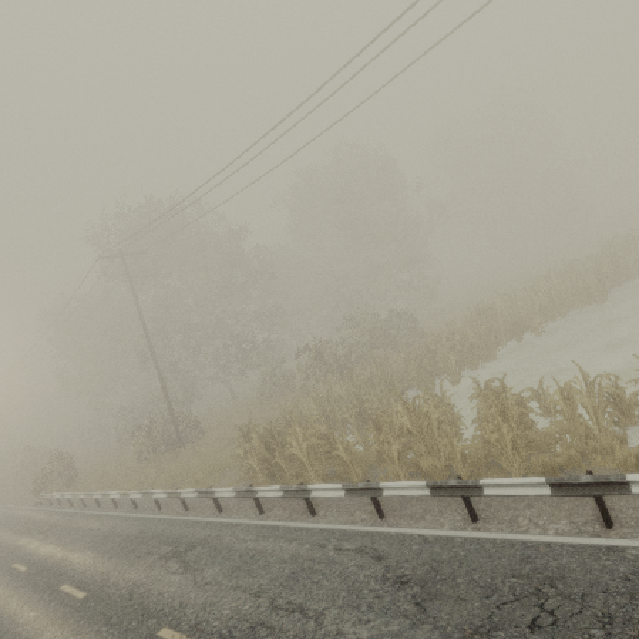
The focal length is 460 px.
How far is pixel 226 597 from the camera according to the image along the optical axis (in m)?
8.12

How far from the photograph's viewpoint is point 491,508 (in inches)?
336

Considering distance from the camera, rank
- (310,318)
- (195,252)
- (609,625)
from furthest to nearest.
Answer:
(310,318) > (195,252) > (609,625)

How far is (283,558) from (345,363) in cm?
1597

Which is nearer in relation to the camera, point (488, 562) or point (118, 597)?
point (488, 562)

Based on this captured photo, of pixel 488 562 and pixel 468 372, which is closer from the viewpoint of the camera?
pixel 488 562

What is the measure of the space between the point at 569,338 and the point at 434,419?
454 inches

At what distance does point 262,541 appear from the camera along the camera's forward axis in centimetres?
1000

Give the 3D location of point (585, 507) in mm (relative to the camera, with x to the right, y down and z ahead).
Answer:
(4206, 3053, 7664)

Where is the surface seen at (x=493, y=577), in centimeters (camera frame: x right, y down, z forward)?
(237, 361, 644)

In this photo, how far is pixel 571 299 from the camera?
75.8 ft

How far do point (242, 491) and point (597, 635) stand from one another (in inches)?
343

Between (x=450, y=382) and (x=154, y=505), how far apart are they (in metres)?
12.4

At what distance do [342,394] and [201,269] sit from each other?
2068 centimetres

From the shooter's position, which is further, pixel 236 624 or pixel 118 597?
pixel 118 597

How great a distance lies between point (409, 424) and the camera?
36.2 ft

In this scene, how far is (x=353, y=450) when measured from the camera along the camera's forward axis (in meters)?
11.3

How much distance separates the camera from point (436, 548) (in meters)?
7.57

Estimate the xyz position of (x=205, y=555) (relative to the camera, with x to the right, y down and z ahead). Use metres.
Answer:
(-2.74, 5.64, 10.24)

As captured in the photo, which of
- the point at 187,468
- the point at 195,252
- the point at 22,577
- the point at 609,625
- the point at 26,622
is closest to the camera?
the point at 609,625

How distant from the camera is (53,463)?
27505mm
